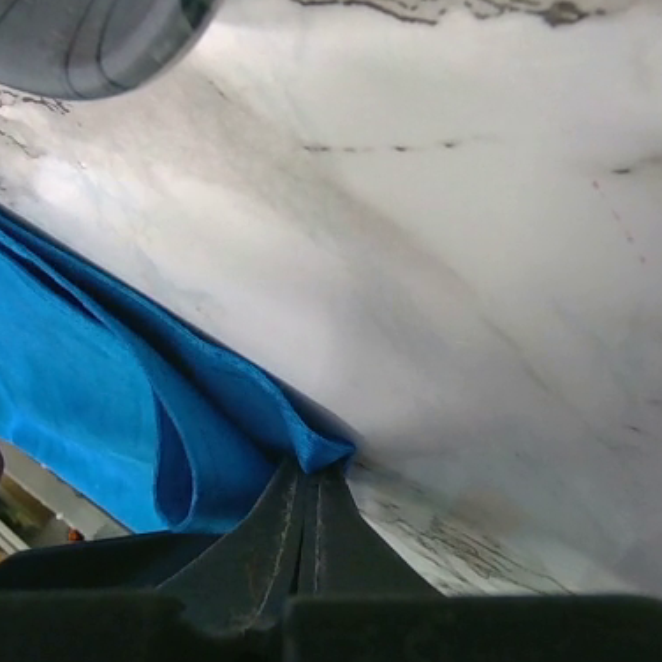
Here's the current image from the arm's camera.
[request] Robot, how far forward along the tool axis is the blue cloth at pixel [29, 379] from your fingertips? Answer in a sentence.
[reply] In the gripper's forward direction, the gap from the tips to the blue cloth at pixel [29, 379] measures 4.1 inches.
[request] What lateral offset separates the blue cloth at pixel [29, 379] from the gripper's fingertips? Answer in a sentence.
[reply] The lateral offset of the blue cloth at pixel [29, 379] from the gripper fingertips is 4.8 inches left.
